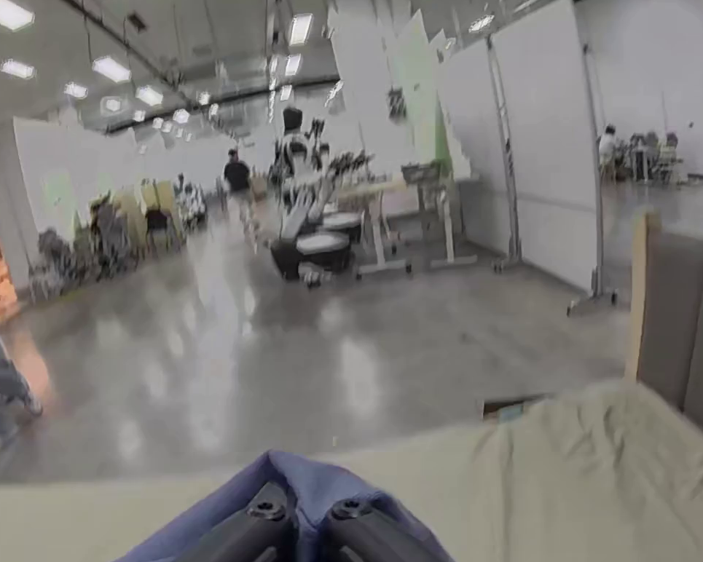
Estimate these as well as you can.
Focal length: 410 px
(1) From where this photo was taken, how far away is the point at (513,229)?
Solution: Approx. 316.9 centimeters.
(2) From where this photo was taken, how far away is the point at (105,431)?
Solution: Approx. 174.2 centimeters.
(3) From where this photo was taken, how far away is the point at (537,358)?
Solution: Approx. 188.4 centimeters.
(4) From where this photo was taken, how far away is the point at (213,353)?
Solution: Approx. 251.0 centimeters.
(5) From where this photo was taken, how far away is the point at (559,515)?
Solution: Approx. 51.8 centimeters.
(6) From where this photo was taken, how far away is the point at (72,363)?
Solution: Approx. 266.1 centimeters.
